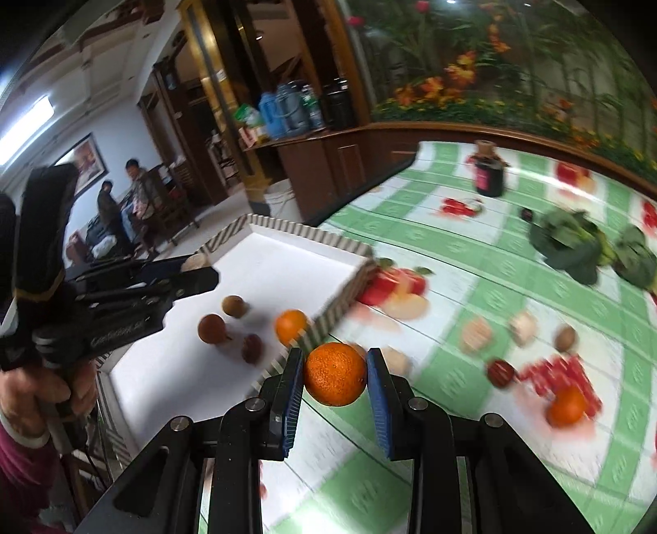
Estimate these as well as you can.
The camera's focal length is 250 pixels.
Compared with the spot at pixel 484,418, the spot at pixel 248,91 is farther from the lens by one thousand three hundred eighty-one millimetres.
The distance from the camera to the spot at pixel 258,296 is two hundred eighty-five millimetres.
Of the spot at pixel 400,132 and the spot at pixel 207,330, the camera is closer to the spot at pixel 207,330.
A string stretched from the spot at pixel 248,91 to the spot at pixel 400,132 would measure one thousand three hundred sixteen millimetres.
